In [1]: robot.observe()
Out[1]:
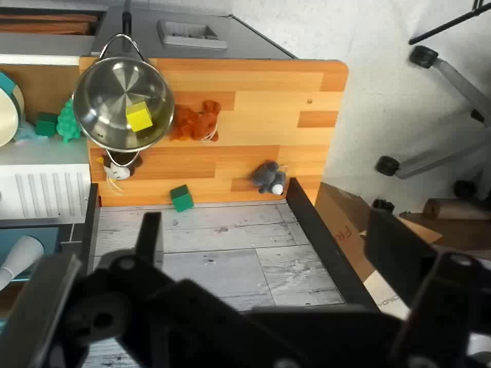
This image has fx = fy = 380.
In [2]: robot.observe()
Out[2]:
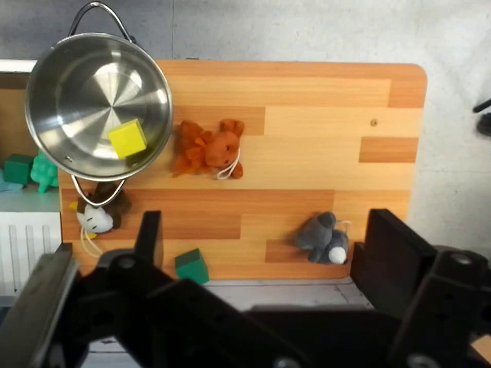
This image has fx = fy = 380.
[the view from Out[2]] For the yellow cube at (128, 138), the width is 34 millimeters.
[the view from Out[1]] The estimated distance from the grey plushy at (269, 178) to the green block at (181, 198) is 152 millimeters.
